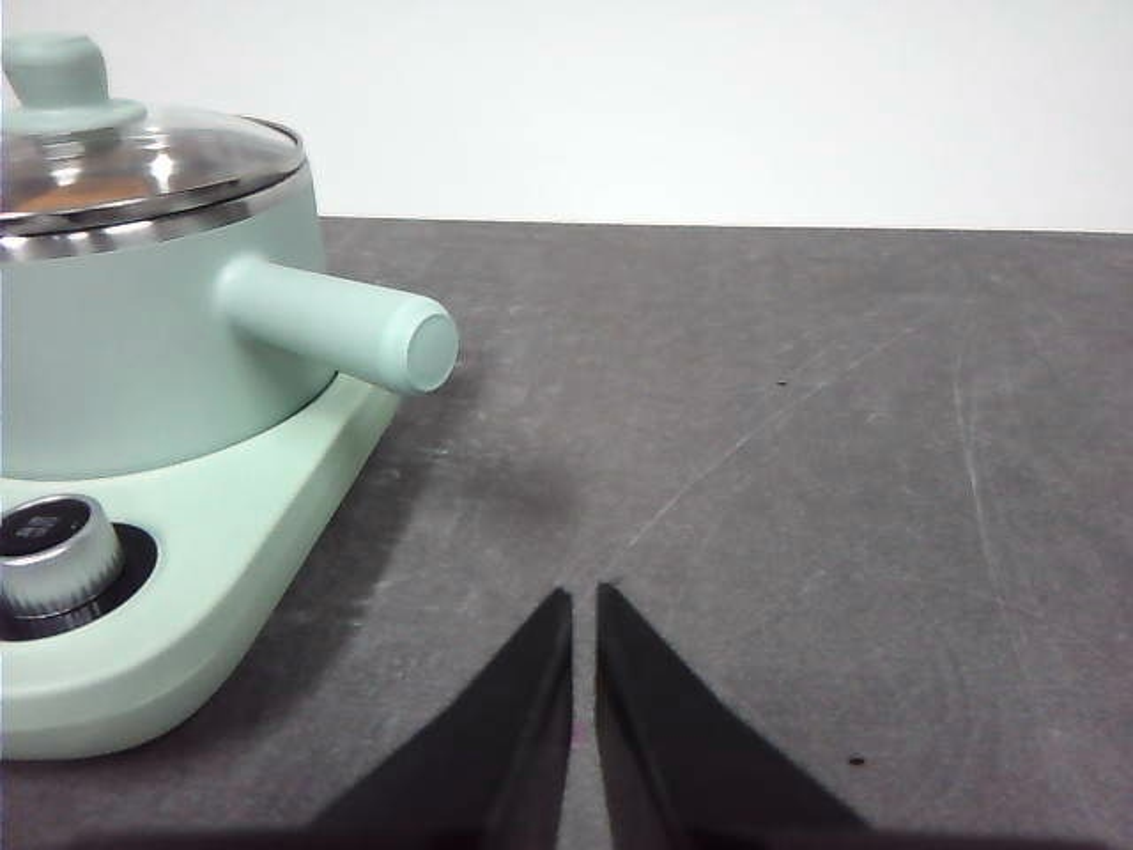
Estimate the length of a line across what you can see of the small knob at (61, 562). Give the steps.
Real span ≈ 3.5 cm
Edges: (61, 496), (61, 611)
Apparent span = 611 − 496 = 115 px
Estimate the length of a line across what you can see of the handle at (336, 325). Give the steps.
Real span ≈ 2.8 cm
Edges: (324, 362), (351, 281)
Apparent span = √((351 − 324)² + (362 − 281)²) = 85 px
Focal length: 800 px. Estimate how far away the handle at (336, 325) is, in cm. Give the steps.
Distance = focal length × real span ÷ apparent span = 800 × 2.8 ÷ 85 = 26.4 cm
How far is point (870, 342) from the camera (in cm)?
50.7
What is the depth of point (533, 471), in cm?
38.6
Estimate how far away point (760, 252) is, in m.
0.66
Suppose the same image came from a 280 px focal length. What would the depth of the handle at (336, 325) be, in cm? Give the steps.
Distance = focal length × real span ÷ apparent span = 280 × 2.8 ÷ 85 = 9.2 cm
